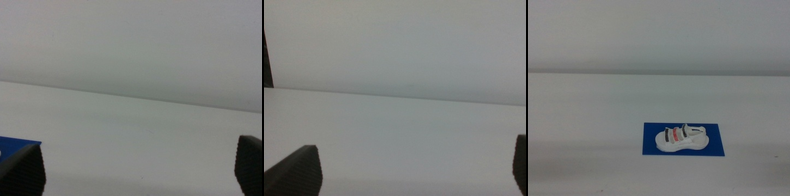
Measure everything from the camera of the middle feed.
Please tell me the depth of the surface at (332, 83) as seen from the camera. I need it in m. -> 0.642 m.
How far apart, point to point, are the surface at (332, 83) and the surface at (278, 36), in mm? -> 160 mm.
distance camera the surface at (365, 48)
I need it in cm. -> 59.7 cm.
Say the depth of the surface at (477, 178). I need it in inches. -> 14.8 in.
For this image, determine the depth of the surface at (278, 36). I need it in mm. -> 586 mm.
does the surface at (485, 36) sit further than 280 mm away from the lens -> Yes.
